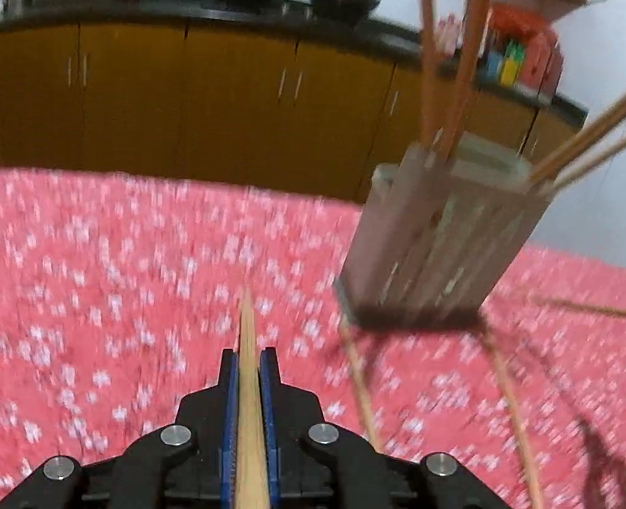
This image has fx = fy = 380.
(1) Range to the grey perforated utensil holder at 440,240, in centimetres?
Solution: approx. 24.7 cm
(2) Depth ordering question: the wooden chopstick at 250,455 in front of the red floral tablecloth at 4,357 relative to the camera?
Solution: yes
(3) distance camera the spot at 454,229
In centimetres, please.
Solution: approx. 24.2 cm
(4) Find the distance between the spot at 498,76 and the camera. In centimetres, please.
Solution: approx. 173.0 cm
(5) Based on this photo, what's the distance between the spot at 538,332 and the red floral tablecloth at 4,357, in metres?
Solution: approx. 0.471 m
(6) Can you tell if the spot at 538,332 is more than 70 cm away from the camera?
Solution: no
